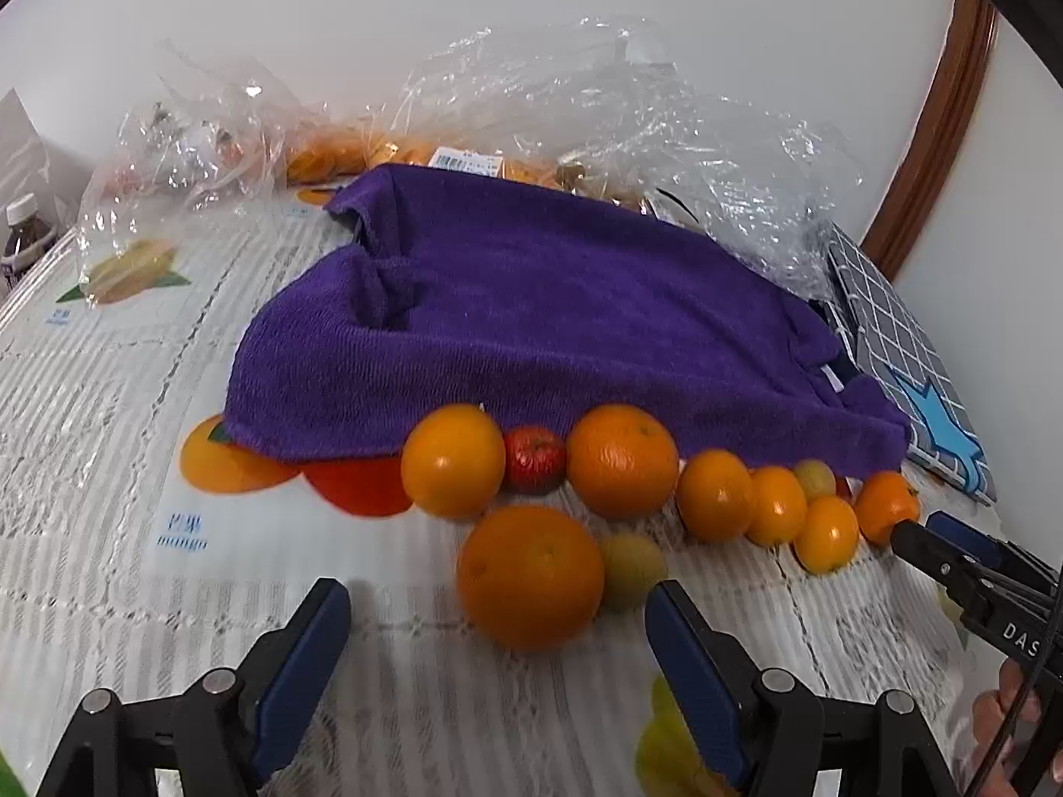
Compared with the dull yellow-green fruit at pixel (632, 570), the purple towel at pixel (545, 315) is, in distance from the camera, farther.
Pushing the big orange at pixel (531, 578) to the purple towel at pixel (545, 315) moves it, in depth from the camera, farther
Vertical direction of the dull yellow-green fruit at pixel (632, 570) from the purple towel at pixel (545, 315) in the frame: down
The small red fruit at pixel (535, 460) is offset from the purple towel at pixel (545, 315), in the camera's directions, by 12 millimeters left, 74 millimeters down and 79 millimeters back.
